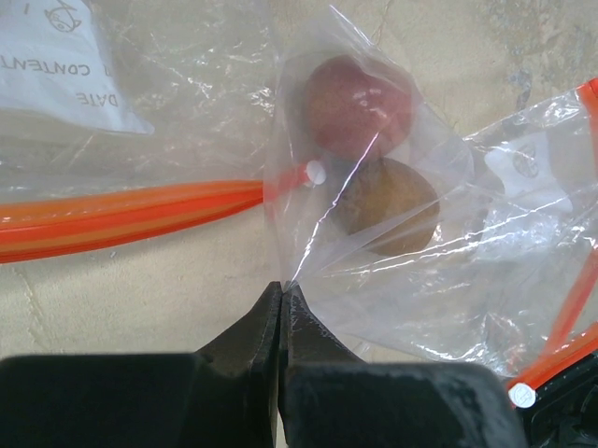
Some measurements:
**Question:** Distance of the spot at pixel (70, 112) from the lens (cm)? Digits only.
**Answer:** 17.6

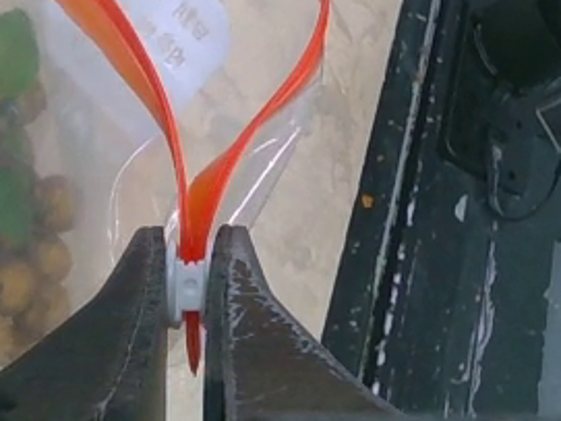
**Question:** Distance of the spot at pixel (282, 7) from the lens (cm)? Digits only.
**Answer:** 48.1

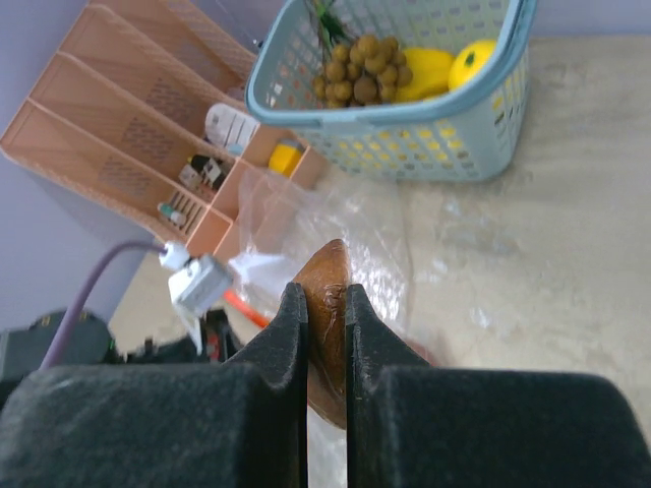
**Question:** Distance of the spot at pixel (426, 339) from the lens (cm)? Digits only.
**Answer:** 42.9

